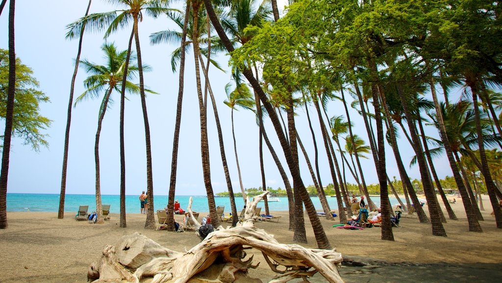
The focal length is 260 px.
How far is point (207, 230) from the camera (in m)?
5.025
